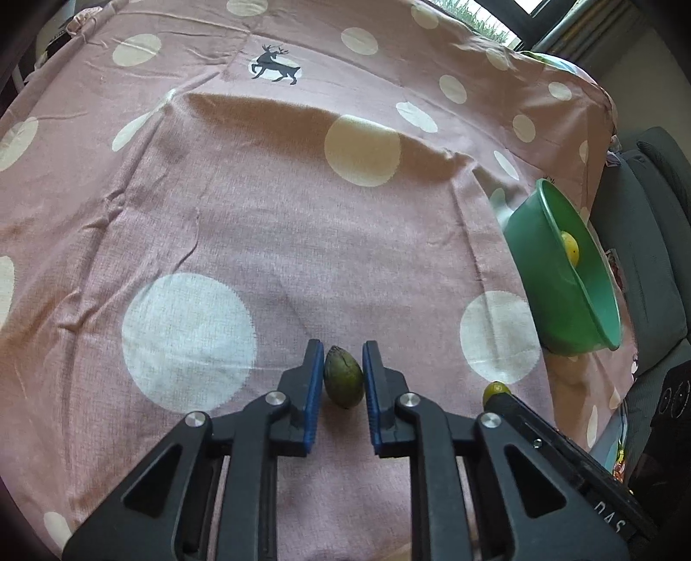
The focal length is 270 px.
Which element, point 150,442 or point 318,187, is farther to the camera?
point 318,187

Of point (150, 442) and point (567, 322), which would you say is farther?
point (567, 322)

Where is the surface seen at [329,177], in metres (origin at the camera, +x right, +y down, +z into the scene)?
(-0.012, -0.077, 0.183)

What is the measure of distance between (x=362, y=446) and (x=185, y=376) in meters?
0.090

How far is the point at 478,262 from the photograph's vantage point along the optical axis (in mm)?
184

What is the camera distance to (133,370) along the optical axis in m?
0.079

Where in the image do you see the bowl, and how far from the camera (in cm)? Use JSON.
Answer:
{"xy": [561, 276], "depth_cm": 15.2}

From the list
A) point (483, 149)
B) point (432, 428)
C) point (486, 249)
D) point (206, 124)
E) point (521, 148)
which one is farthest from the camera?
point (521, 148)

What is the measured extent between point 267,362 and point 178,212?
0.096 meters

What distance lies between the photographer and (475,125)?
36.9 centimetres

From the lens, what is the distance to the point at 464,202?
20.5 cm

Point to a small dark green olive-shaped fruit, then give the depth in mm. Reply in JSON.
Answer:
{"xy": [342, 382], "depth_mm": 109}

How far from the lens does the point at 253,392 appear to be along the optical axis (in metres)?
0.107

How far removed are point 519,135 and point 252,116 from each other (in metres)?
0.537

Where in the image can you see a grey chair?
[648,225]

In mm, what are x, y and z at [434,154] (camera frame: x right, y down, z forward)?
(79, -115, 208)

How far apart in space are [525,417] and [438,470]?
3.04 inches

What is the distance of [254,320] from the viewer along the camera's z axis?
12.3 cm

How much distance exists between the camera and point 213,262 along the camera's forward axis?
4.94 inches

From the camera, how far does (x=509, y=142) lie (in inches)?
15.88
